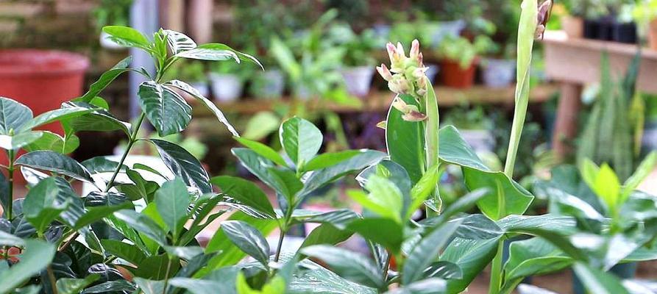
Side to side, the width of the green leaf at (x=406, y=141) is about eight centimetres.
The camera depth at the plant stem at (x=126, y=151) is one hundred seventy-eight centimetres.
